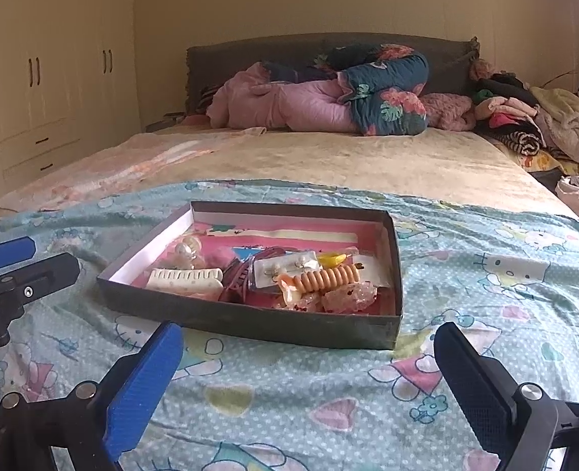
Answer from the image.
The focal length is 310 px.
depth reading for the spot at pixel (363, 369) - 0.22 m.
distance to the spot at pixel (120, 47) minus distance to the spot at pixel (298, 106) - 0.94 m.
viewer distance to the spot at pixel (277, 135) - 1.26 m.
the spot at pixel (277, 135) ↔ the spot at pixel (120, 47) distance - 2.26 m.
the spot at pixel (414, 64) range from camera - 1.22 m.
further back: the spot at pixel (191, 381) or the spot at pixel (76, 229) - The spot at pixel (76, 229).
